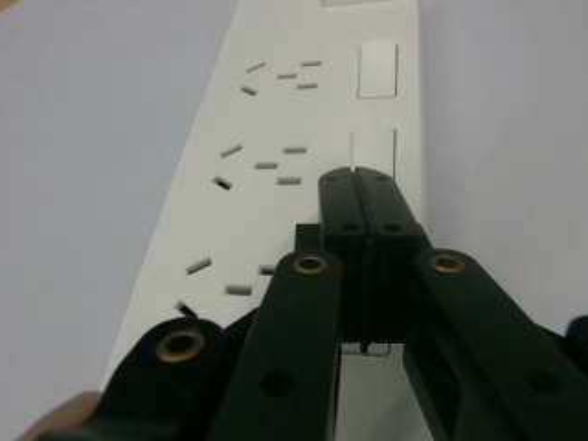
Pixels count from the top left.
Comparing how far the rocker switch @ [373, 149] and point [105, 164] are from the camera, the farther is point [105, 164].
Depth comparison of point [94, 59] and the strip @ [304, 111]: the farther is point [94, 59].
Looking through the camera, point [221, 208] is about 12.9 centimetres away.
